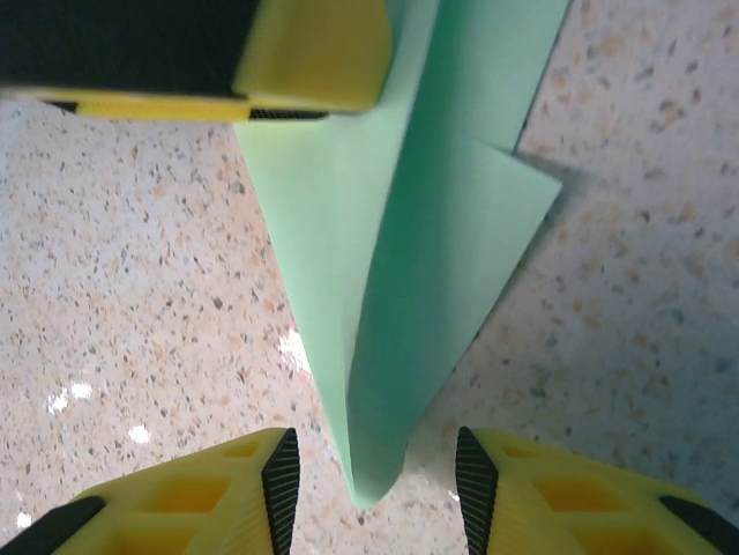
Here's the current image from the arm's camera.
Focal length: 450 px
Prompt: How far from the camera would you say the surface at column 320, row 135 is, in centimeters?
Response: Approximately 12.4 centimeters.

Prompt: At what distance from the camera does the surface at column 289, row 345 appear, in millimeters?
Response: Approximately 131 millimeters.

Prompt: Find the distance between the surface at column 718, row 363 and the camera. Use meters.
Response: Approximately 0.084 meters.

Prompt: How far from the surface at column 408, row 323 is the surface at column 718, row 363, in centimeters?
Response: Approximately 6.3 centimeters.

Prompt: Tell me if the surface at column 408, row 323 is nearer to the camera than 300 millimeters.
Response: Yep.

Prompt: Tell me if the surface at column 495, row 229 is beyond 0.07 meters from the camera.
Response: Yep.

